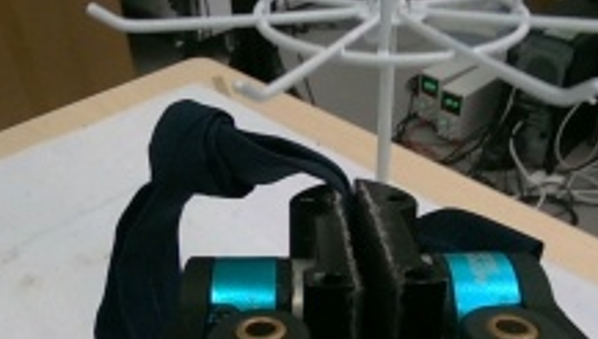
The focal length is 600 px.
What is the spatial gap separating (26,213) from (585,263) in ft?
1.379

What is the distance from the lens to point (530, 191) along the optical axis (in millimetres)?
1529

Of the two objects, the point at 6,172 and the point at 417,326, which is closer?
the point at 417,326

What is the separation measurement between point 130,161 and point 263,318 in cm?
47.7

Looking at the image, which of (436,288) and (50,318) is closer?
(436,288)

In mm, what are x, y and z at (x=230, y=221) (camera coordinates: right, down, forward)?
(-52, 40, 451)

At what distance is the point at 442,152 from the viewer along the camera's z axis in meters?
1.676

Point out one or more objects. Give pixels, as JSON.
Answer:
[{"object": "dark strap", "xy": [177, 177]}, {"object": "prong ring", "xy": [392, 12]}]

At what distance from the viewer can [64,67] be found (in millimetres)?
1927

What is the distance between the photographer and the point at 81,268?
41.3cm

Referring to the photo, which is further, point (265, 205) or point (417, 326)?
point (265, 205)

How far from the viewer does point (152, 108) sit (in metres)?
0.607

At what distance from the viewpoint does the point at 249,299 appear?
82 millimetres

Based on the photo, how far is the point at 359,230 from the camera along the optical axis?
95 millimetres

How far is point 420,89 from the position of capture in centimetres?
180.1

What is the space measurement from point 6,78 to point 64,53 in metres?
0.194

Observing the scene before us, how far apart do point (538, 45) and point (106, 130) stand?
1.230 meters

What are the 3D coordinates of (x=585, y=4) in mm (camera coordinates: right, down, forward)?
(751, -431, 1616)
